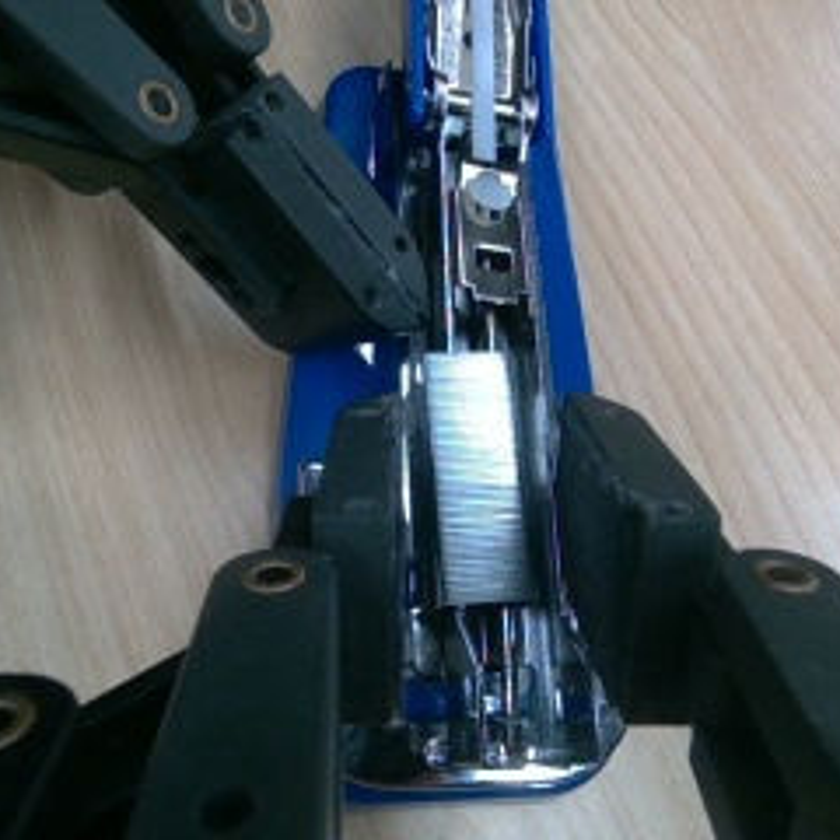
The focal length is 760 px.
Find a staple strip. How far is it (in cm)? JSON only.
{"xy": [477, 481], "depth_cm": 9.0}
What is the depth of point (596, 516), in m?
0.08
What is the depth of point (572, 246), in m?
0.15
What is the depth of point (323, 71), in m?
0.16
